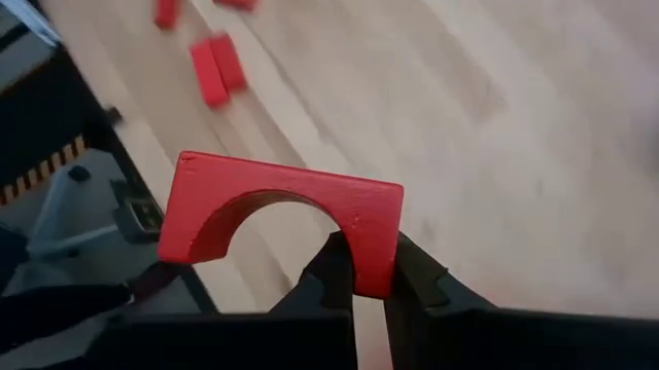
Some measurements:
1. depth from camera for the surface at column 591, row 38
37.3 cm
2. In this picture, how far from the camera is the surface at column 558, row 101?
37.0 cm
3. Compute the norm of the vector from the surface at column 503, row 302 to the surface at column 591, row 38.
31.5 cm
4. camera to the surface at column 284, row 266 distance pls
38.9 cm
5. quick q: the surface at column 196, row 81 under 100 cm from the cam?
yes
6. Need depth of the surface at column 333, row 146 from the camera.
39.9 cm
